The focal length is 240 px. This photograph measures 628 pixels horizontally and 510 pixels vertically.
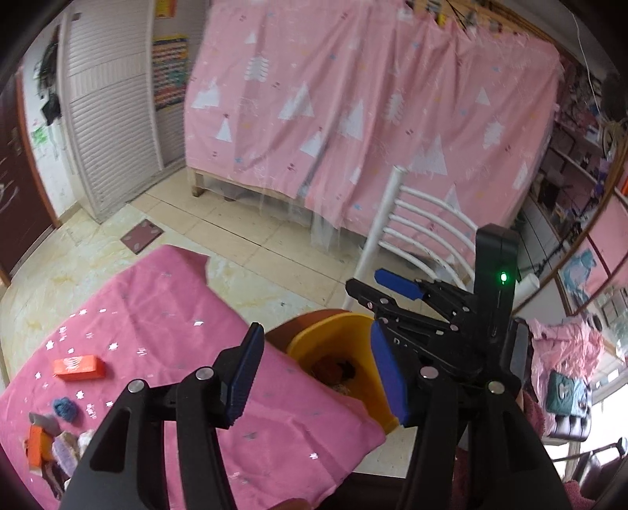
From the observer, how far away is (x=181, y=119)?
166.8cm

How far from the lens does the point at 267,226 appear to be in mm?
1528

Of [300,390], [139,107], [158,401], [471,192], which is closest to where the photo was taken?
[158,401]

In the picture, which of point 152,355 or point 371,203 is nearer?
point 152,355

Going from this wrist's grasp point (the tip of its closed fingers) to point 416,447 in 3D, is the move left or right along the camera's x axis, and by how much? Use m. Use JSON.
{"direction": "right", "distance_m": 0.028}

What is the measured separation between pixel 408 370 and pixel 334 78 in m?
1.27

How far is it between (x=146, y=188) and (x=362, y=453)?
228.4 cm

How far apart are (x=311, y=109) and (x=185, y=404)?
4.304ft

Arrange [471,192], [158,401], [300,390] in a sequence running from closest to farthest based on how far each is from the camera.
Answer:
[158,401]
[300,390]
[471,192]

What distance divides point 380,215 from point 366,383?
392 millimetres

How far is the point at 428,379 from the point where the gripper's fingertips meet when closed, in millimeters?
72

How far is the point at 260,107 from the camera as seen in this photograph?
1.09 meters

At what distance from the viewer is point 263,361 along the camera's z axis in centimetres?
25.5

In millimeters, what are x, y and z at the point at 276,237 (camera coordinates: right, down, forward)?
(-243, -190, 1481)

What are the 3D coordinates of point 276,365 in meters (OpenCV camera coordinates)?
(-0.044, 0.111, 0.254)

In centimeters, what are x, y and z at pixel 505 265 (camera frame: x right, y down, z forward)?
(10.9, -0.2, 10.7)

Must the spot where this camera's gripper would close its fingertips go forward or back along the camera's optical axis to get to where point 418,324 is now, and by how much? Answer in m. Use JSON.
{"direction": "forward", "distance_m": 0.040}

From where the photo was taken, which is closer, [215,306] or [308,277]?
[215,306]

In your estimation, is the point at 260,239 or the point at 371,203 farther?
the point at 260,239

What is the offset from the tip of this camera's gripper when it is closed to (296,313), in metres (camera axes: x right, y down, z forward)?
(-0.091, 0.187, 1.030)

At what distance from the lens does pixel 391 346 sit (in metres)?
0.10

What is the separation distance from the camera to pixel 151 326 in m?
0.25

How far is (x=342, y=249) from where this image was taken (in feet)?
4.59

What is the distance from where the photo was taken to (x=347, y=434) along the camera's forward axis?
210 mm

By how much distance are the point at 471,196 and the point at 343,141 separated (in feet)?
2.27

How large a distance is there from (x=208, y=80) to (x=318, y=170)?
0.93m

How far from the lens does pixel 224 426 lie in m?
0.06
